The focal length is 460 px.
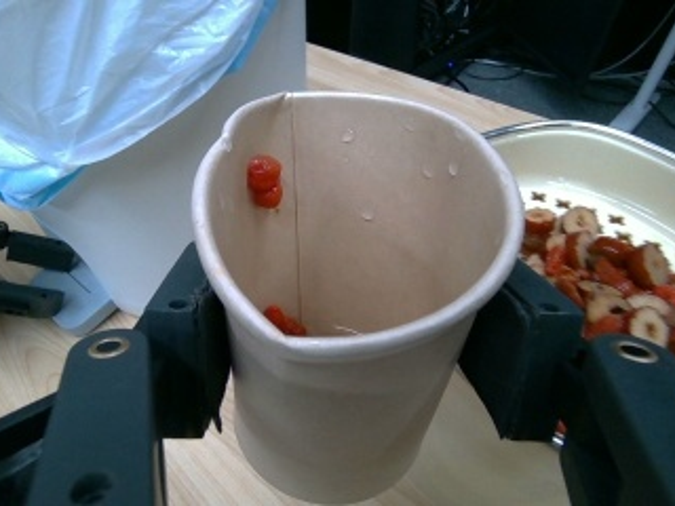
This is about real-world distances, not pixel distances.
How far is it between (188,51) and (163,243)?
115 millimetres

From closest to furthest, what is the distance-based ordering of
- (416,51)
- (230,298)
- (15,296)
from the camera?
(230,298) → (15,296) → (416,51)

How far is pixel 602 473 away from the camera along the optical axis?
2.68 inches

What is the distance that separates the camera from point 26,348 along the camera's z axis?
0.938 feet

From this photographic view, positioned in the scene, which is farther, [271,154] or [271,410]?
[271,154]

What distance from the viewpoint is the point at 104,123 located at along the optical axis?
6.60 inches

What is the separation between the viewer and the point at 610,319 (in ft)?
0.47

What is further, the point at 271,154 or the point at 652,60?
the point at 652,60

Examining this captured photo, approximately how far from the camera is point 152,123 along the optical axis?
0.562 feet

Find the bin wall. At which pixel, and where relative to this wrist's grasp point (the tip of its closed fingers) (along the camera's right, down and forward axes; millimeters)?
(165,211), offset (-91, -28, 122)

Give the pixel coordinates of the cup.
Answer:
(355,262)

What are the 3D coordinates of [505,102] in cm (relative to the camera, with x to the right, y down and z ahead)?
(61.1, -55.3, 172.3)

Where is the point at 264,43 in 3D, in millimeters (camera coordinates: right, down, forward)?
(-36, -103, 222)

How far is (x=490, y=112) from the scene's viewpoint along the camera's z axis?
0.47 m

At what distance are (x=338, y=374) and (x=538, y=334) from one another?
0.03 meters

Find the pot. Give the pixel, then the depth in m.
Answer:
(619,135), 0.215 m

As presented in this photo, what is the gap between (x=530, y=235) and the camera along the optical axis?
0.19 meters

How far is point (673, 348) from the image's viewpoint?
0.467 ft

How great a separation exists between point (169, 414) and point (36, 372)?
0.26m

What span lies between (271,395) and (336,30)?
155.6 centimetres
